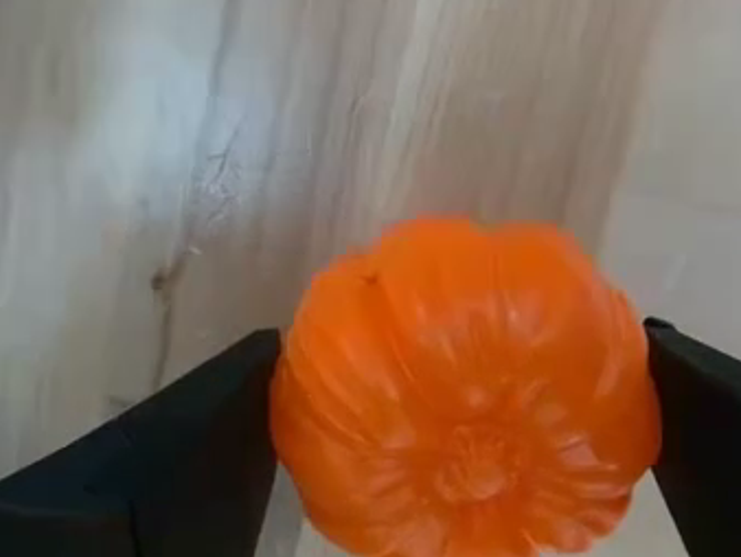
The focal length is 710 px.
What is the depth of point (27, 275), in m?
0.131
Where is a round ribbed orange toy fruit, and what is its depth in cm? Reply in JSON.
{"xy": [465, 406], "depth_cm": 8.0}
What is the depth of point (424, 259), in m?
0.085
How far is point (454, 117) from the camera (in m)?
0.130
